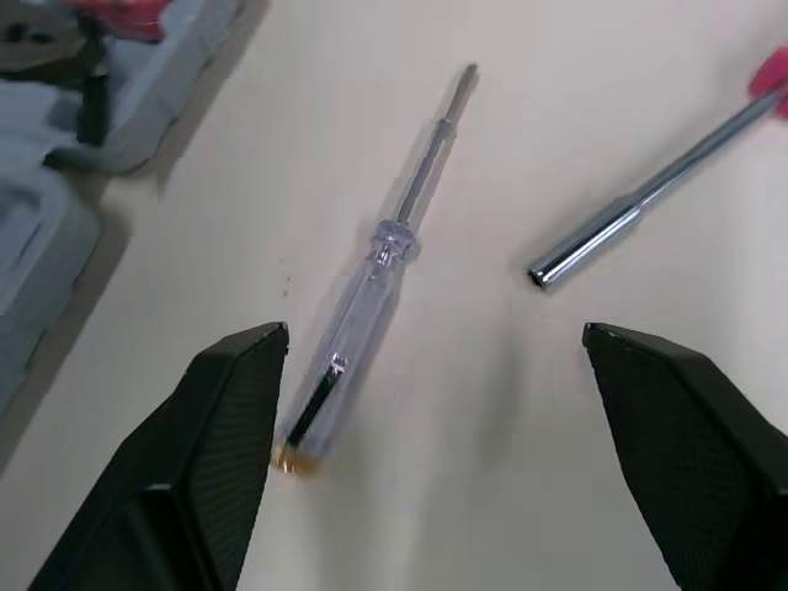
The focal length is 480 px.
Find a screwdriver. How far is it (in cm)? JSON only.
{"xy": [302, 440], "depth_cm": 12.1}
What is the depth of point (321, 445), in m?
0.120
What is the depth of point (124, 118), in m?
0.143
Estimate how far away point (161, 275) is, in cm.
13.9
